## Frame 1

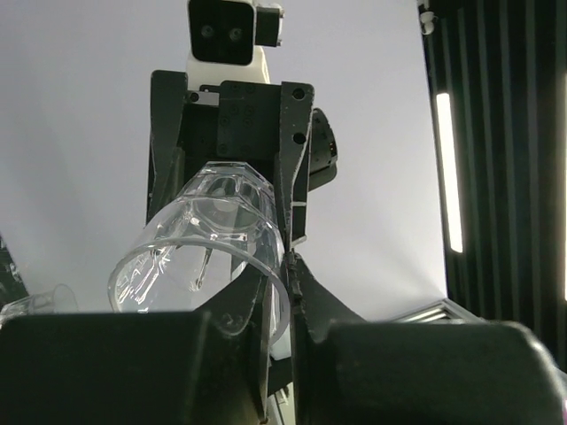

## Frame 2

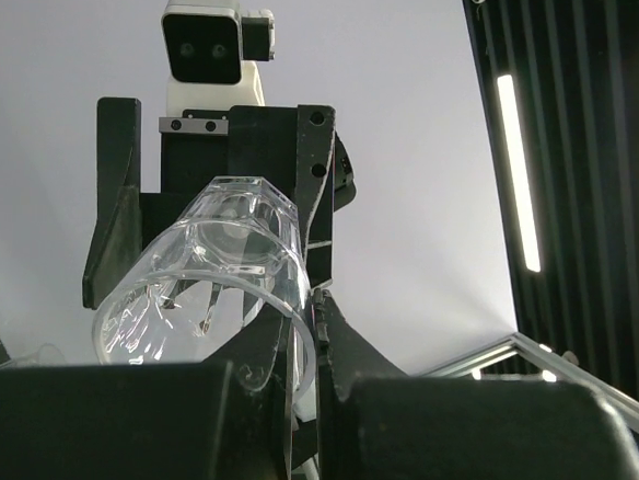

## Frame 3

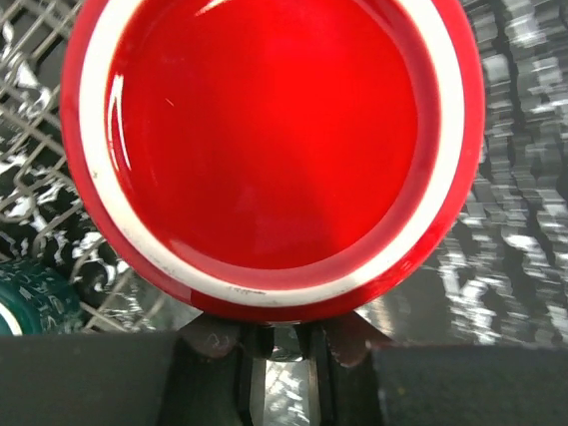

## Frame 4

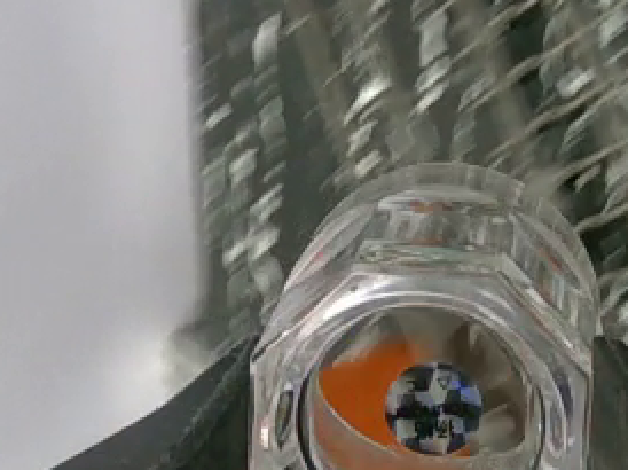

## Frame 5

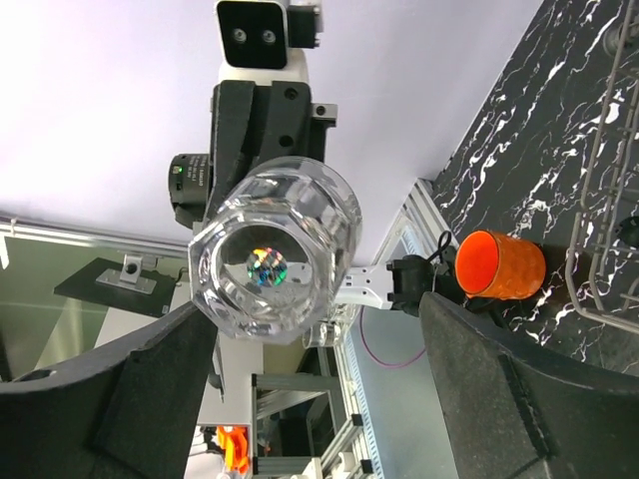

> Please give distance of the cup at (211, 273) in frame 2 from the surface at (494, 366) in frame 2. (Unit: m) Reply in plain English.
The cup at (211, 273) in frame 2 and the surface at (494, 366) in frame 2 are 1.05 metres apart.
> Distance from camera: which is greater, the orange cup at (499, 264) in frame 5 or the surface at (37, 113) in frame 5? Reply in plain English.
Of the orange cup at (499, 264) in frame 5 and the surface at (37, 113) in frame 5, the more distant from the viewpoint is the surface at (37, 113) in frame 5.
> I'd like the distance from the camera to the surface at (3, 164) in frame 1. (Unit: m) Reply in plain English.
Relative to the camera, the surface at (3, 164) in frame 1 sits at a depth of 0.65 metres.
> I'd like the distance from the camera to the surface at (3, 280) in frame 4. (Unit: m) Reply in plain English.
Seen from the camera, the surface at (3, 280) in frame 4 lies at a depth of 0.79 metres.
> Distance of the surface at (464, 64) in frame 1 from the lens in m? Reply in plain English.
Relative to the camera, the surface at (464, 64) in frame 1 sits at a depth of 2.15 metres.
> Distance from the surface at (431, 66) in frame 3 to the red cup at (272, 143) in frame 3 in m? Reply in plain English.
Measured point to point, the red cup at (272, 143) in frame 3 and the surface at (431, 66) in frame 3 are 0.03 metres apart.
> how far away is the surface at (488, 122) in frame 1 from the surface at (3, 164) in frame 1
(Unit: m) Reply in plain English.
The direct distance between the surface at (3, 164) in frame 1 and the surface at (488, 122) in frame 1 works out to 2.49 metres.
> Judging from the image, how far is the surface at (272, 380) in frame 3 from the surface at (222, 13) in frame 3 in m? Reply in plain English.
The 3D distance between the surface at (272, 380) in frame 3 and the surface at (222, 13) in frame 3 comes to 0.32 metres.
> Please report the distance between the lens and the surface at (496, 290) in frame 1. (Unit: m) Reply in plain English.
As far as I can tell, the surface at (496, 290) in frame 1 is 2.98 metres from the camera.
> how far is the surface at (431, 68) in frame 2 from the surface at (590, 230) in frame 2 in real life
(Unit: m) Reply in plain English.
From the surface at (590, 230) in frame 2 to the surface at (431, 68) in frame 2 it is 2.24 metres.
